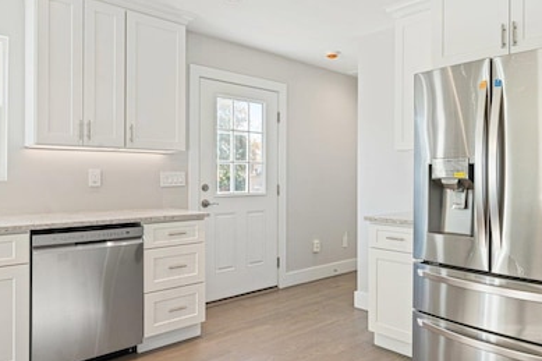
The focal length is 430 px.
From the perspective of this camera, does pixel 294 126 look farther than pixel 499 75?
Yes

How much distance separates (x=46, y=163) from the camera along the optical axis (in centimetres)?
325

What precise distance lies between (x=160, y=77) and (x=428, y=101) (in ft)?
6.91

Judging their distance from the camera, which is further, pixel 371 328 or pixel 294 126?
pixel 294 126

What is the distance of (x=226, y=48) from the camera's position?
4249 millimetres

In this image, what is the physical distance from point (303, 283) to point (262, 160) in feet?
4.77

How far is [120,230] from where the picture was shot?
2.95 meters

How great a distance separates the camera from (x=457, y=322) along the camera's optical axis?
2.24m

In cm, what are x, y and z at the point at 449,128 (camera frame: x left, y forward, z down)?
(-99, 226, -29)

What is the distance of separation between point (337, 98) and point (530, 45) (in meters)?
3.17

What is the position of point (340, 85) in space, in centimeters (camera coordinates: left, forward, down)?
(-89, 528, -119)

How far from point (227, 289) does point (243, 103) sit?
6.06 ft

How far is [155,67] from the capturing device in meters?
3.44

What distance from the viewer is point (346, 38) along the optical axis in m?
3.99

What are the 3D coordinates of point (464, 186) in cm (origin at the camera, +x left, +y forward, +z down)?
(-106, 223, 3)

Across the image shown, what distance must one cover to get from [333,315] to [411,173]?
4.57 ft

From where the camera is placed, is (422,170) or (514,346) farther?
(422,170)

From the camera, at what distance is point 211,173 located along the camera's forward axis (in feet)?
13.7

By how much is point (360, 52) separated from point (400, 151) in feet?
3.68

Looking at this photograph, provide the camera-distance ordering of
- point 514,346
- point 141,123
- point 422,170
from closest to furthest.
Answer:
point 514,346, point 422,170, point 141,123

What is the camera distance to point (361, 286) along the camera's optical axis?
3.90 m

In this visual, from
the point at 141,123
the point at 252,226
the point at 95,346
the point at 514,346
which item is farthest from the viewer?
the point at 252,226

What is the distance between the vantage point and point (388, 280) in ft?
9.49
